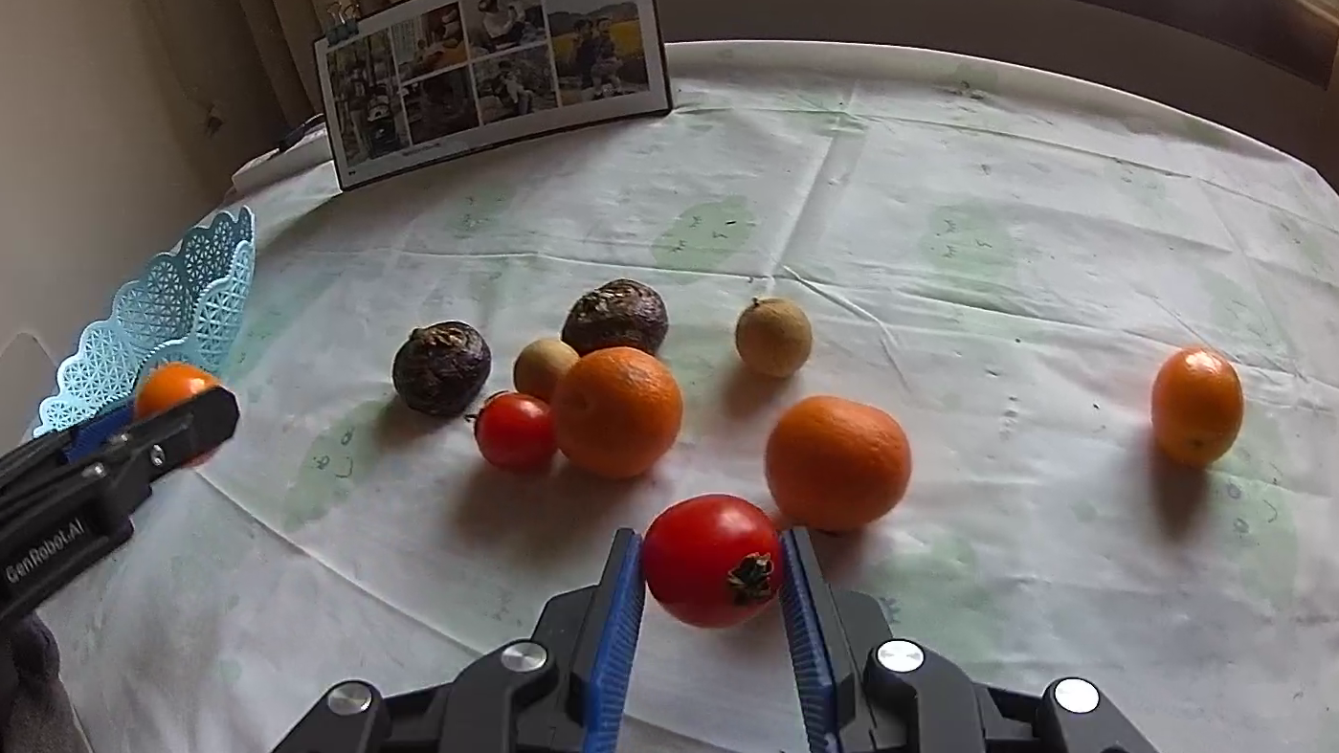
Q: In the horizontal range covered by the red tomato seen at (714, 551) and the small oval orange fruit seen at (1197, 391), is the red tomato seen at (714, 551) at the left or right end?
A: left
Q: If you subtract the horizontal image position of the small oval orange fruit seen at (1197, 391) from that of the red tomato seen at (714, 551), measured from the left edge, is the result positive?
A: no
